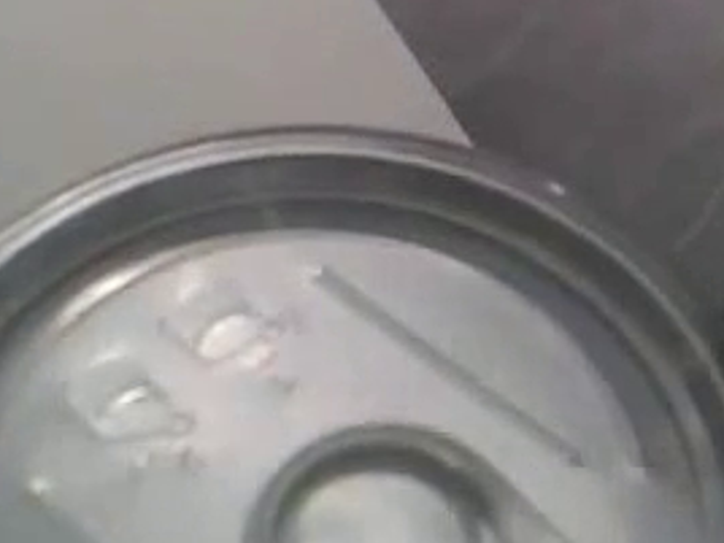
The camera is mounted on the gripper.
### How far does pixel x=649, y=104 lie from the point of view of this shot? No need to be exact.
The image puts pixel x=649, y=104 at a depth of 28 inches.

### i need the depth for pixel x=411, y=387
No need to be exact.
Pixel x=411, y=387 sits 4 inches from the camera.

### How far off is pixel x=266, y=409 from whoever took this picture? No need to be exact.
The camera sees pixel x=266, y=409 at a depth of 4 inches.

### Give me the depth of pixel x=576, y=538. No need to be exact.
In camera coordinates, pixel x=576, y=538 has a depth of 3 inches.

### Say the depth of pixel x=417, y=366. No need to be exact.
From the viewpoint of this photo, pixel x=417, y=366 is 4 inches away.

